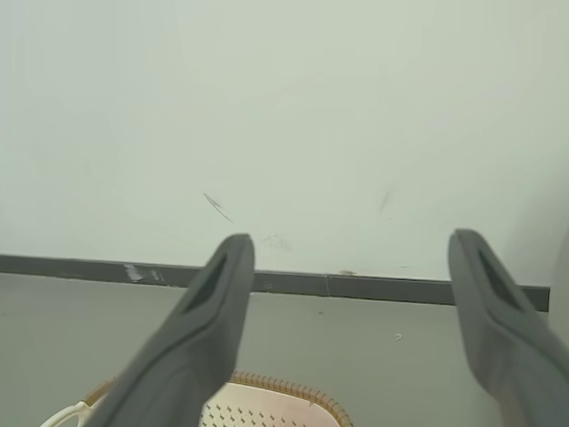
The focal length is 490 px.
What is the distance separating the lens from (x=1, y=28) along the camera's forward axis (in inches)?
26.75

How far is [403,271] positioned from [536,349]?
0.66m

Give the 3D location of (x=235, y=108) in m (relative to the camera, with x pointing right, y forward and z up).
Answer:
(-0.061, 0.643, 0.134)

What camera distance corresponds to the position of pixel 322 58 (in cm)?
56.5

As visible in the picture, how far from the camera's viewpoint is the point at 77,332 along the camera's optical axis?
0.83m

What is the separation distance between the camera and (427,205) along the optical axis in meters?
0.64

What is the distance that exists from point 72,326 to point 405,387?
559 millimetres

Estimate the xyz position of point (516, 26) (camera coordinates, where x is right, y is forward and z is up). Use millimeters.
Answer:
(234, 480, 188)

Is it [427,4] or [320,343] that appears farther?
[320,343]

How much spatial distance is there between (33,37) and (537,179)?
2.187 feet

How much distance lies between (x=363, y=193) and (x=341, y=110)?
0.396 feet

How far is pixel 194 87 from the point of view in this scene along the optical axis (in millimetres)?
642

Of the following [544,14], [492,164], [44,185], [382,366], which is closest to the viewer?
[544,14]

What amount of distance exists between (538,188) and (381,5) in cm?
28.5

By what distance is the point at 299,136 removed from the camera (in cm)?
63.6

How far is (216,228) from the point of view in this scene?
779 mm

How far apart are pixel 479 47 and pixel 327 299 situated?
44.7 cm

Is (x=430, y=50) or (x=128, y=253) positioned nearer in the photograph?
(x=430, y=50)

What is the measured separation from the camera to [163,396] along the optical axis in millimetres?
73

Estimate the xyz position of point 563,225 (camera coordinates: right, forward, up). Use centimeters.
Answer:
(35.2, 59.1, -1.5)

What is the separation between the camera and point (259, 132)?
2.140 feet

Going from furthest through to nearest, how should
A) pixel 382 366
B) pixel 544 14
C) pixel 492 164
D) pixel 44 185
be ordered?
1. pixel 44 185
2. pixel 382 366
3. pixel 492 164
4. pixel 544 14
